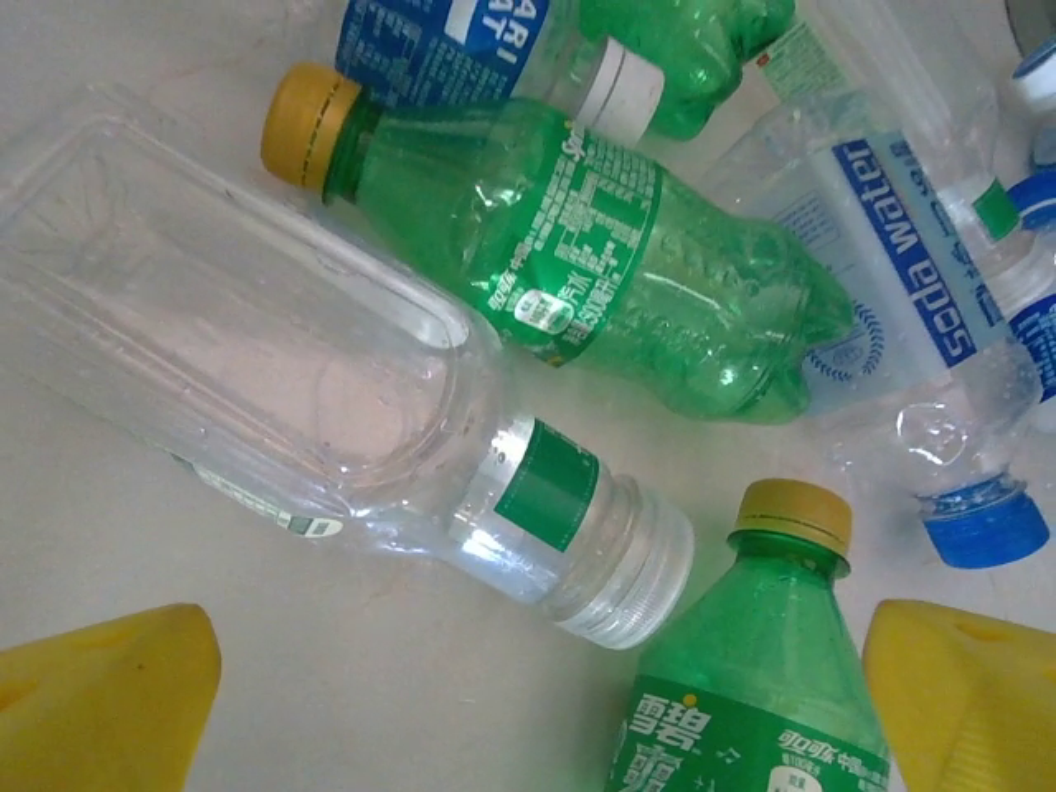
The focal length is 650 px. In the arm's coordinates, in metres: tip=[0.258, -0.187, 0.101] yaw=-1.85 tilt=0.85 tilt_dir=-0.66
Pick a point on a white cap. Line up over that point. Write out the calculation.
White cap: pixel (622, 93)
Where the gripper would land: (411, 627)
Error right in the picture ≈ 0.044 m
Error up in the picture ≈ 0.147 m
Picture right, in the arm's axes = (cos(yaw), sin(yaw)) = (cos(-1.85), sin(-1.85)) = (-0.276, -0.961)
Picture up, in the arm's axes = (-sin(yaw), cos(yaw)) = (0.961, -0.276)
Move = error right · picture right + error up · picture up = 0.044 · (-0.276, -0.961) + 0.147 · (0.961, -0.276) = (0.129, -0.083) m
Goal = tip + move = (0.258, -0.187) + (0.129, -0.083) = (0.387, -0.270) m
Distance to move = √(0.129² + (-0.083)²) = 0.153 m
Already lined up (within 0.02 m)? 0.153 ≥ 0.02, so no
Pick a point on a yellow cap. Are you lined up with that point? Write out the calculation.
Yellow cap: pixel (311, 132)
Where the gripper would land: (411, 627)
Error right in the picture ≈ -0.039 m
Error up in the picture ≈ 0.111 m
Picture right, in the arm's axes = (cos(yaw), sin(yaw)) = (cos(-1.85), sin(-1.85)) = (-0.276, -0.961)
Picture up, in the arm's axes = (-sin(yaw), cos(yaw)) = (0.961, -0.276)
Move = error right · picture right + error up · picture up = -0.039 · (-0.276, -0.961) + 0.111 · (0.961, -0.276) = (0.117, 0.007) m
Goal = tip + move = (0.258, -0.187) + (0.117, 0.007) = (0.375, -0.180) m
Distance to move = √(0.117² + 0.007²) = 0.117 m
Lined up (within 0.02 m)? 0.117 ≥ 0.02, so no
